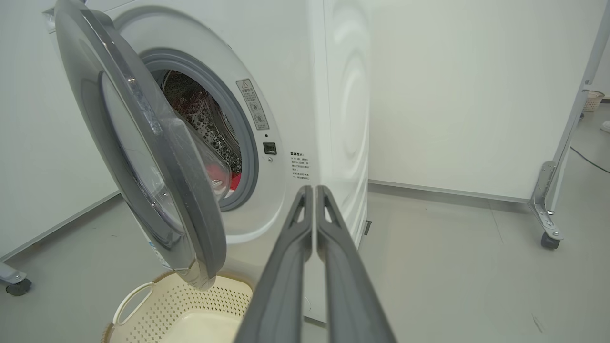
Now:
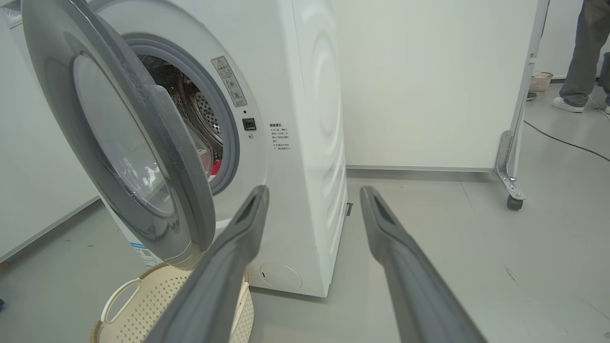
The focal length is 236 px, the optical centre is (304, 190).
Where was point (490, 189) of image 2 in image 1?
[524, 222]
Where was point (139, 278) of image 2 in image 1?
[152, 282]
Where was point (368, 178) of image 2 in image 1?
[391, 195]
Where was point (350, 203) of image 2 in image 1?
[368, 220]
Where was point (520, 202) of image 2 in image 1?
[557, 241]
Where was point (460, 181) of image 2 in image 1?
[491, 208]
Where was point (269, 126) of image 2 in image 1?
[289, 153]
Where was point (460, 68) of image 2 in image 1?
[504, 90]
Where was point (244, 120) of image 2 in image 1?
[265, 143]
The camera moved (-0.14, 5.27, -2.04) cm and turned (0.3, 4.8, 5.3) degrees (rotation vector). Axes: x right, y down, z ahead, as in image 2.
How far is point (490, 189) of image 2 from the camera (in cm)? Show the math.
In image 1: (524, 222)
Lens distortion: too large to triangulate
Estimated depth ≈ 93.4 cm
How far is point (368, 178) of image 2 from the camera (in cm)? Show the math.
In image 1: (391, 195)
Lens distortion: small
Without the rotation = (391, 195) rotated by (-0.3, -4.8, -5.3) degrees = (369, 189)
Disparity in y = 189 − 178 = 11 px
Pixels from centre = 189 − 190 = -1 px
Depth = (focal length × move down − pixels from centre × move ahead) / disparity = (236 × 5.27 − (-1) × (-2.04)) / 11 = (1243.72 − 2.04) / 11 = 1241.68 / 11 = 112.9 cm
